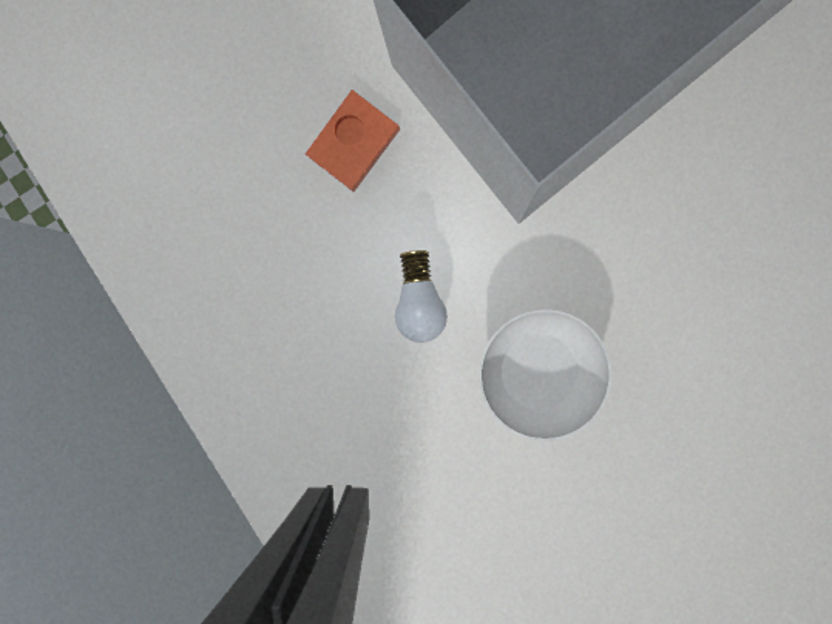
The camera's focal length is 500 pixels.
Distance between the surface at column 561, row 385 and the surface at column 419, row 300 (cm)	14.7
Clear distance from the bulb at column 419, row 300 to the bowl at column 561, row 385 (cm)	3.9
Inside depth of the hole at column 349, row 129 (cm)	0.7
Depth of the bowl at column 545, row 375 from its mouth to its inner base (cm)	3.4
